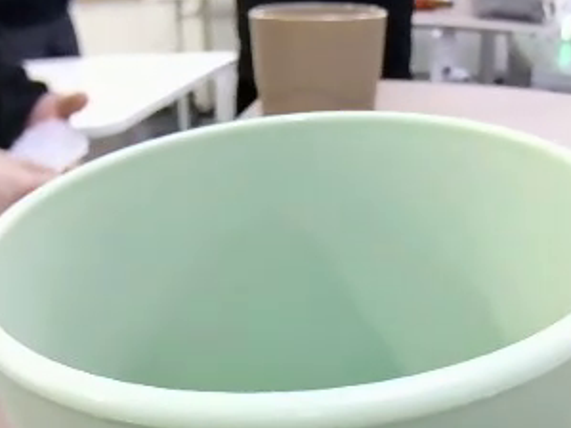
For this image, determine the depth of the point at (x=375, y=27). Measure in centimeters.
42.3cm

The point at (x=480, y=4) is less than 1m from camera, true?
No

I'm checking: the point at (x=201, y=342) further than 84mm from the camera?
Yes

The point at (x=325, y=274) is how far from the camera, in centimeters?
11.9cm

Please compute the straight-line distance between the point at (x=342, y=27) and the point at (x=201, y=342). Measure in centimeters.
32.7cm

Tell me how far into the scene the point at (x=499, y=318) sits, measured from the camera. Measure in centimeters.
10.6cm

